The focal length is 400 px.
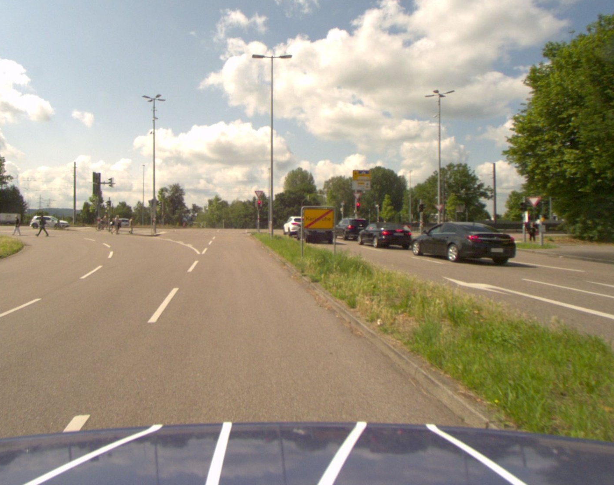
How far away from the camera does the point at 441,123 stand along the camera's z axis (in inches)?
1663

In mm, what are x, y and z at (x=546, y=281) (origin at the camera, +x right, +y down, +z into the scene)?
(5944, 988, 11858)

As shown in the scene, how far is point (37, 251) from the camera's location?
19.0m

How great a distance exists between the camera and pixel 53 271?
1239cm

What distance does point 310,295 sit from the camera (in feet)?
27.9

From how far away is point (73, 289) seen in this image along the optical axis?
929 cm

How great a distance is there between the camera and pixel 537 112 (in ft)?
117

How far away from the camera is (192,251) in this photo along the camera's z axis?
19.9m

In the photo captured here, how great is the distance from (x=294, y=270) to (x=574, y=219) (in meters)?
33.3

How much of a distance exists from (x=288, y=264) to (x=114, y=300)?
232 inches

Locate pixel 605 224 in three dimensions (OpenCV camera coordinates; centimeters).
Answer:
(2158, -148, 3499)

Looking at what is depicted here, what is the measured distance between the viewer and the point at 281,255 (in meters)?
14.6

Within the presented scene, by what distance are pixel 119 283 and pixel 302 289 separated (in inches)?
197

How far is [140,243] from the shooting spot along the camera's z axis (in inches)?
977

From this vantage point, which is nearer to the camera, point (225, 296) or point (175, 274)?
point (225, 296)

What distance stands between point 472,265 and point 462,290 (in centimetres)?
673

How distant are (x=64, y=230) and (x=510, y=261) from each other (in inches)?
1493

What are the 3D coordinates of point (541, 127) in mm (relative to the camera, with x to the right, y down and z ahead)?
(18522, -9585, 36917)

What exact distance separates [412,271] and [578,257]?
10.7m

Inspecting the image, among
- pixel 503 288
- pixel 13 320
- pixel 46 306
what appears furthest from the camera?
pixel 503 288

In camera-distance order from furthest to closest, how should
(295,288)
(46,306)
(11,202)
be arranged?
(11,202)
(295,288)
(46,306)

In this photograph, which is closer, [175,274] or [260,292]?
[260,292]

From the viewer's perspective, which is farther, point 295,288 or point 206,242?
point 206,242
